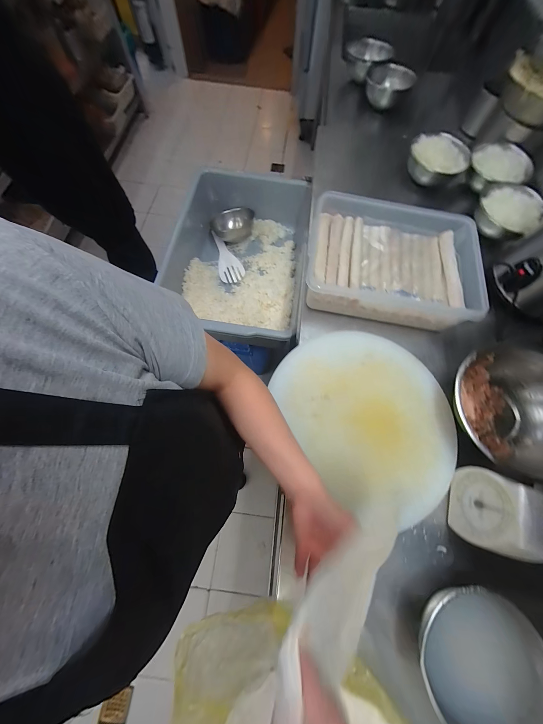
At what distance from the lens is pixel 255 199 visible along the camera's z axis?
0.870m

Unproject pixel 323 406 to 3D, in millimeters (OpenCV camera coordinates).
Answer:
(100, 86, 462)

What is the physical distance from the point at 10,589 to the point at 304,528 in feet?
0.926

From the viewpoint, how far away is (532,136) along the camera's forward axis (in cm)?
67.6

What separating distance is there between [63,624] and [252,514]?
45.67 inches

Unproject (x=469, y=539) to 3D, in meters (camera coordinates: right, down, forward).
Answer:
(0.317, 0.284, 0.382)

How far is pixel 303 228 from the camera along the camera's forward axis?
0.999 metres

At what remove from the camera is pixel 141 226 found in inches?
67.24

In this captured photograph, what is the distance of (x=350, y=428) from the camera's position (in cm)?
44.2

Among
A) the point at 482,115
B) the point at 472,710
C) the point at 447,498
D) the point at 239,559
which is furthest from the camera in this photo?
the point at 239,559

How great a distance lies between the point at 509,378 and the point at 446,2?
1720mm

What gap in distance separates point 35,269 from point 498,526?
0.586 metres

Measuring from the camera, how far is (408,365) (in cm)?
50.8

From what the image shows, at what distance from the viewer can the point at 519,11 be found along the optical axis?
0.822 meters

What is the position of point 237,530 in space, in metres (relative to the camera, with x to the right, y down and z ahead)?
(-0.157, 0.784, 1.113)

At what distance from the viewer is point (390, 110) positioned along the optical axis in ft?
2.817

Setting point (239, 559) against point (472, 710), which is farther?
point (239, 559)

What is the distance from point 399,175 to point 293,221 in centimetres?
38.3

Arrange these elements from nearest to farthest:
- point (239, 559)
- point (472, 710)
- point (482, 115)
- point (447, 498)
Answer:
point (472, 710) < point (447, 498) < point (482, 115) < point (239, 559)

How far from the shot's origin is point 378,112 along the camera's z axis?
872 mm

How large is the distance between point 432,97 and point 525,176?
75.7 cm

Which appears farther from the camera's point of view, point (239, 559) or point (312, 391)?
point (239, 559)
